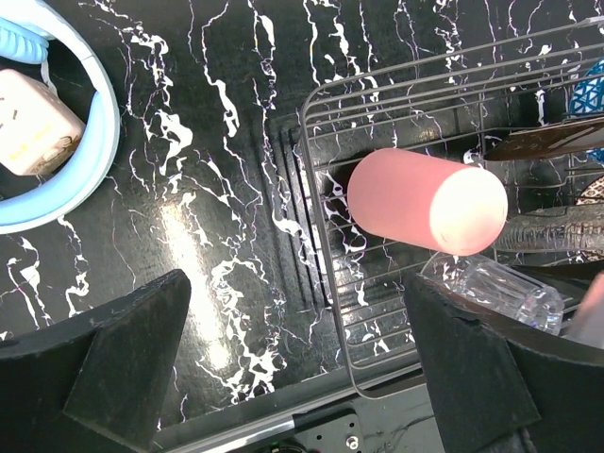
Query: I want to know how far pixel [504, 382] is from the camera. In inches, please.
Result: 3.0 inches or so.
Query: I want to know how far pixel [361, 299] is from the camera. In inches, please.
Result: 16.1 inches or so.
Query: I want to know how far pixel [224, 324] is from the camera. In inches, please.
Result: 15.0 inches or so.
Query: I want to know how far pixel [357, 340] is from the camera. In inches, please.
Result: 16.4 inches or so.
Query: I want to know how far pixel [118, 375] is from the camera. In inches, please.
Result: 3.5 inches or so.
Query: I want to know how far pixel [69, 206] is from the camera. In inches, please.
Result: 11.6 inches or so.
